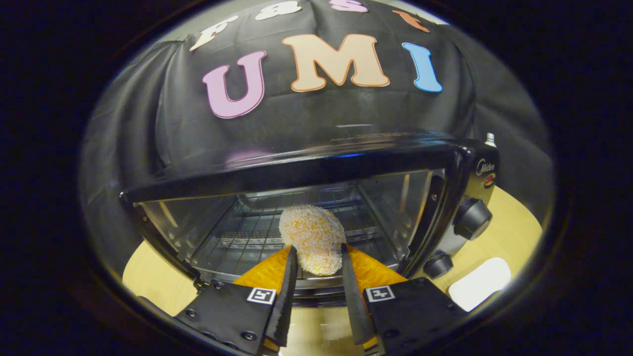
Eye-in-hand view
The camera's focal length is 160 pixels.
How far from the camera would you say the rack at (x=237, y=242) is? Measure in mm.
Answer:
209mm
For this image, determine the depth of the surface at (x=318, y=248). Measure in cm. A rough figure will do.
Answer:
12cm
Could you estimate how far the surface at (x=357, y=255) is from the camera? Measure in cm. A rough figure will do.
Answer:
12cm
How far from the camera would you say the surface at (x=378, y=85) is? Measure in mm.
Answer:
430mm
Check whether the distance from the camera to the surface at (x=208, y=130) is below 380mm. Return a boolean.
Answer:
False
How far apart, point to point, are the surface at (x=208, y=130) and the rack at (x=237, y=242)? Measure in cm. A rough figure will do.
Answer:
55cm
